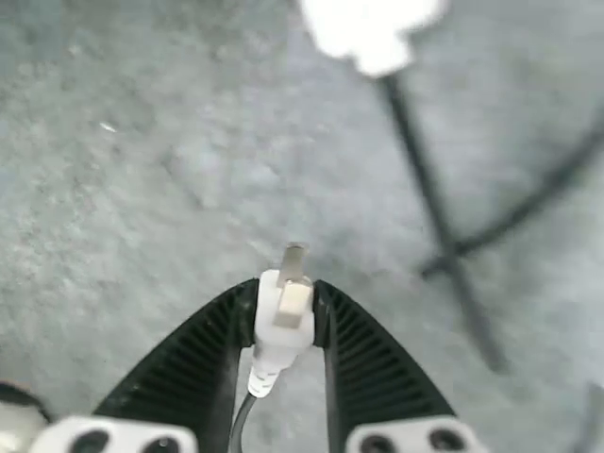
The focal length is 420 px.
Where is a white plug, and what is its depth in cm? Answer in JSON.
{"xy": [284, 326], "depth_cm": 11.3}
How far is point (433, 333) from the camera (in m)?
0.161
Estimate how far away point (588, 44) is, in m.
0.116
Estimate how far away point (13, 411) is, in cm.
16.5
